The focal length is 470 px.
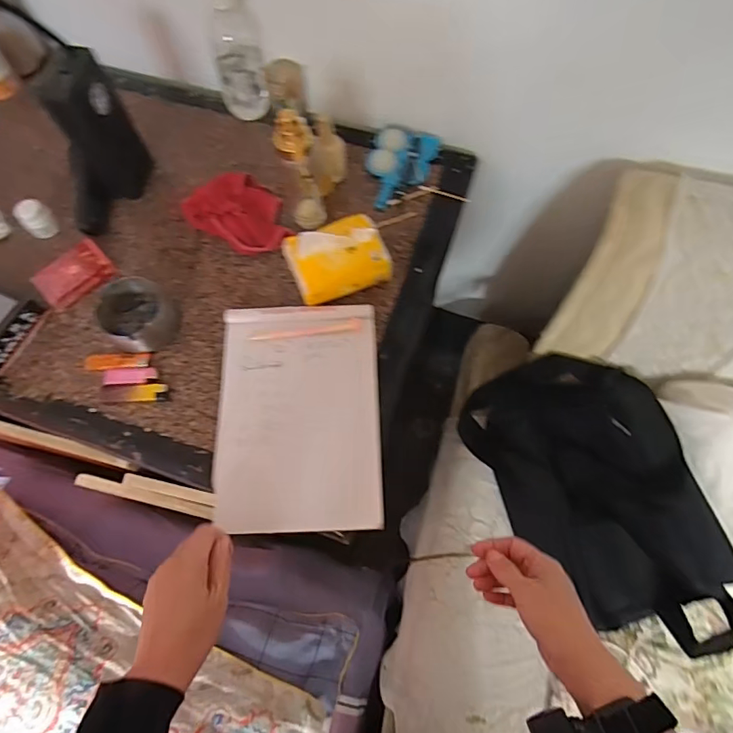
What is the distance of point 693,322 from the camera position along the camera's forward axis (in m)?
0.64

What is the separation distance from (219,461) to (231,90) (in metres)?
0.55

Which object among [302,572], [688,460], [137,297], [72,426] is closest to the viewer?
[72,426]

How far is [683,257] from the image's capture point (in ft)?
1.92

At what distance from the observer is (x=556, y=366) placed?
0.77 m

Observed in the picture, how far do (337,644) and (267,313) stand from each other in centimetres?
53.3

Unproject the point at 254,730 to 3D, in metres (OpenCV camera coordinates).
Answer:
(-0.151, 0.490, 0.635)

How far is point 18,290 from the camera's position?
0.68m

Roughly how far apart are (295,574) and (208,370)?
0.42m

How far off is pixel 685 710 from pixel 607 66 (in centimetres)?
96.5

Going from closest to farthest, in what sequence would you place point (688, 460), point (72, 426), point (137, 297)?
point (72, 426) < point (137, 297) < point (688, 460)

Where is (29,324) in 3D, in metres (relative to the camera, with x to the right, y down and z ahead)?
(-0.430, -0.053, 0.602)

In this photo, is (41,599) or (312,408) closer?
(312,408)

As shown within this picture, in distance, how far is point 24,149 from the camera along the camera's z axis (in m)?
0.73

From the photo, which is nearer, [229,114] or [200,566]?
[200,566]

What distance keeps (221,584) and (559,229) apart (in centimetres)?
79.8

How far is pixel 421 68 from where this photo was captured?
2.245 ft

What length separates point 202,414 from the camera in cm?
57.7

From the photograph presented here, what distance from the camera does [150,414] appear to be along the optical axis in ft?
1.89

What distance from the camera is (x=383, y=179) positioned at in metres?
0.69

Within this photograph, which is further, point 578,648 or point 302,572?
point 302,572

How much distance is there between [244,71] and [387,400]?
0.52 meters

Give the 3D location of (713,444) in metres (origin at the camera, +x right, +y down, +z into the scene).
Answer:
(0.487, 0.109, 0.663)
